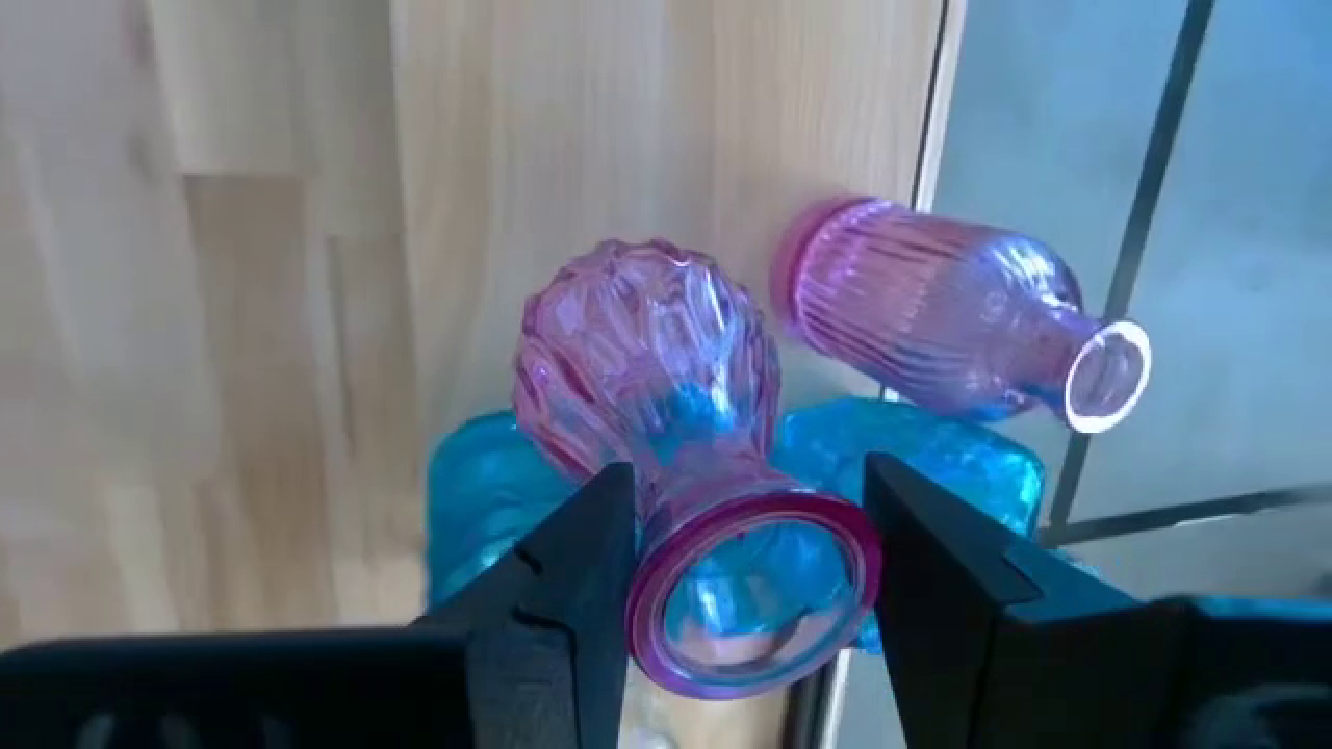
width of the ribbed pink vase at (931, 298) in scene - 59 mm
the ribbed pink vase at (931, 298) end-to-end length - 133 mm
